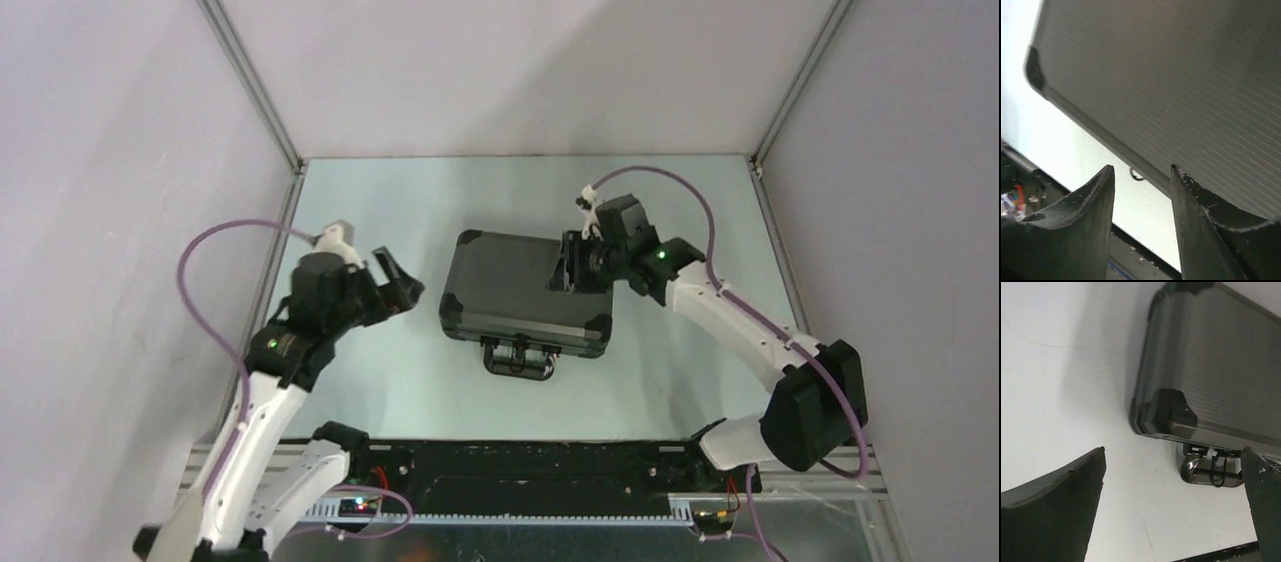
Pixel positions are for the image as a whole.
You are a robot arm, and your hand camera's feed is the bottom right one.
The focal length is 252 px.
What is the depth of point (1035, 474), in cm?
29.9
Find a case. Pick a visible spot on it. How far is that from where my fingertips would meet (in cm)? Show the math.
Where the fingertips would meet: at (1172, 454), depth ≈ 14.9 cm
Case: at (1235, 386), depth ≈ 31.6 cm
Forward = object depth - fingertip depth = 31.6 - 14.9 = 16.7 cm
Right of the fingertips ≈ 7.7 cm
Down from the fingertips ≈ -6.4 cm
Straight-line distance = sqrt(forward^2 + right^2 + down^2) = sqrt(16.7^2 + 7.7^2 + (-6.4)^2) = 19.5 cm
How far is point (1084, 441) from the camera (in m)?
0.328
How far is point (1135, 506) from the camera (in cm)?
35.7
